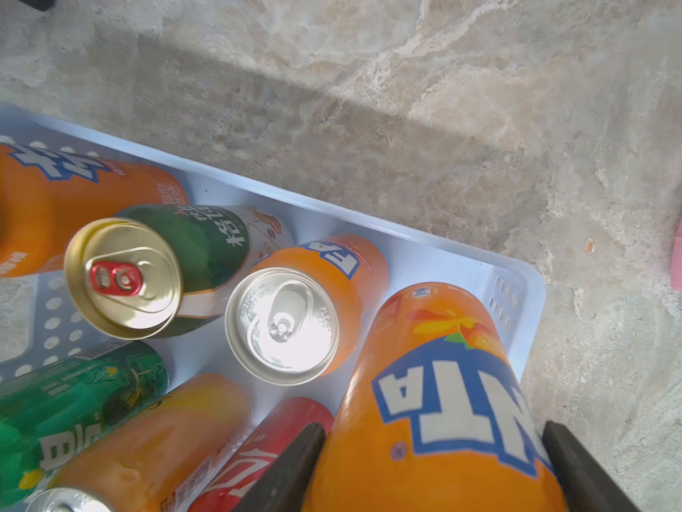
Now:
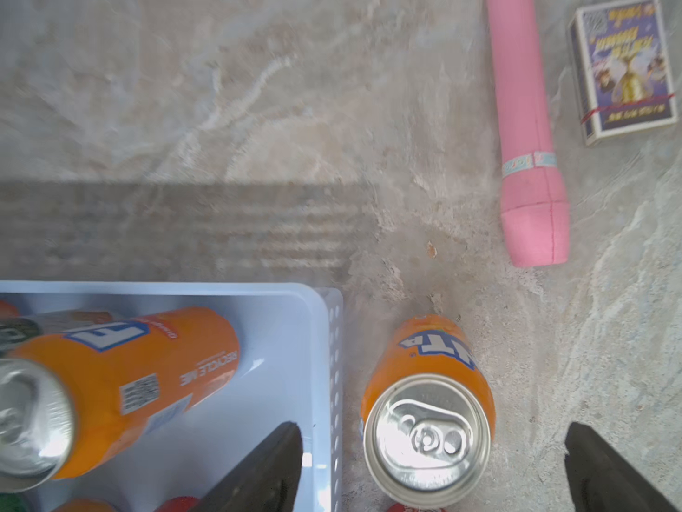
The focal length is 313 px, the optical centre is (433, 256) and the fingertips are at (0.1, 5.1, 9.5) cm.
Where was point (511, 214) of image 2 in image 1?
out of view
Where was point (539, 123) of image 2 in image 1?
out of view
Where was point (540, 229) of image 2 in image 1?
out of view
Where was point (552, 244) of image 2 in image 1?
out of view
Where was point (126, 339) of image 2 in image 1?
[354, 268]
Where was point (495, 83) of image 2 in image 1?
out of view
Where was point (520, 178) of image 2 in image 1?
out of view
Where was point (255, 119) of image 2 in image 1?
[454, 59]
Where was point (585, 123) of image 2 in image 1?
out of view
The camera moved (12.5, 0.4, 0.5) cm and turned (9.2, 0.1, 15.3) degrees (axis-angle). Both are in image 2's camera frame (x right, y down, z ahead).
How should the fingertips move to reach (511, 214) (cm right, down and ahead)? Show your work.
Same point in image 1: out of view, so can't triangulate
Depth by eye ≈ 21.2 cm
Right of the camera = (x − centre x) × depth ÷ focal length = (511 − 433) × 21.2 ÷ 313 = 5.3 cm
Down from the camera = (y − centre y) × depth ÷ focal length = (214 − 256) × 21.2 ÷ 313 = -2.8 cm
From the fingertips = (right, down, depth) − fingertips = (5.3, -2.8, 21.2) − (0.1, 5.1, 9.5) = (5.2, -7.9, 11.7) cm
Between the fingers? no
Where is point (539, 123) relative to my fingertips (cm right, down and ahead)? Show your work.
Same point in image 1: out of view, so can't triangulate
Depth by eye ≈ 20.9 cm
Right of the camera ≈ 7.1 cm
Down from the camera ≈ -8.3 cm
From the fingertips = (right, down, depth) − fingertips = (7.1, -8.3, 20.9) − (0.1, 5.1, 9.5) = (7.0, -13.4, 11.4) cm
Between the fingers? no
